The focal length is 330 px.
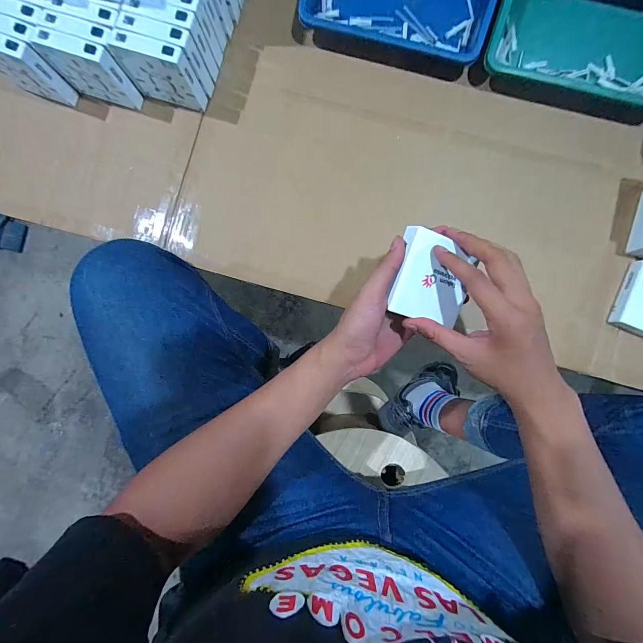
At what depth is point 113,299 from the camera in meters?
0.371

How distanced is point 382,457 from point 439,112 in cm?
50.8

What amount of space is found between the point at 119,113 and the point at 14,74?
12.3 centimetres

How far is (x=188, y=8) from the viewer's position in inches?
15.06

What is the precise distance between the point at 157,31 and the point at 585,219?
1.899 ft

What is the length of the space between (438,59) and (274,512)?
0.607 metres

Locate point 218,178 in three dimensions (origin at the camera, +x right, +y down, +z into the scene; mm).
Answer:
(-145, -201, 472)

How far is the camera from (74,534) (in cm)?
27.2

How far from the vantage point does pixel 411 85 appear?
444mm

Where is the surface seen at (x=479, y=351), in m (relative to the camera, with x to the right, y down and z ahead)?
(0.146, 0.028, 0.310)

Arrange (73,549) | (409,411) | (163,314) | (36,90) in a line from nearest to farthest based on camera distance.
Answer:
(73,549) < (163,314) < (36,90) < (409,411)

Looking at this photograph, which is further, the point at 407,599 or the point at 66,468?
the point at 66,468

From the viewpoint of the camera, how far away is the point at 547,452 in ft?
0.993

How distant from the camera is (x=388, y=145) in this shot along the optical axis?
473 millimetres

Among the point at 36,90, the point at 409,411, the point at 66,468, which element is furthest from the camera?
the point at 66,468

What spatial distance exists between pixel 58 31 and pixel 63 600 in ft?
1.903

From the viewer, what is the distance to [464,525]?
15.64 inches

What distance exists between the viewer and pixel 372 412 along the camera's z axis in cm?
83.1

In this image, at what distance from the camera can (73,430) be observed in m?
1.219

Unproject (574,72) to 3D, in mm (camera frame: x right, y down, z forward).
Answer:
(329, -323, 434)

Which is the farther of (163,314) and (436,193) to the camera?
(436,193)

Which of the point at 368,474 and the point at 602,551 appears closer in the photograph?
the point at 602,551

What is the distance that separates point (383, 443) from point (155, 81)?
0.604 metres
